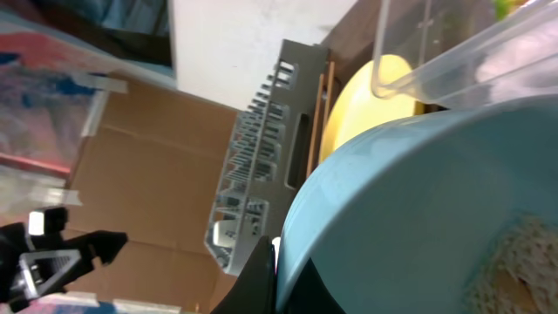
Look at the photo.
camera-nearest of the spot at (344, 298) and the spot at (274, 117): the spot at (344, 298)
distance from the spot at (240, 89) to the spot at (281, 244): 97.1 cm
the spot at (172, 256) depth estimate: 104.6 cm
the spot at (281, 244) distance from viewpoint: 8.7 cm
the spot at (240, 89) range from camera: 101.2 cm
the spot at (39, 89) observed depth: 100.2 cm
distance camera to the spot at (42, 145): 97.9 cm
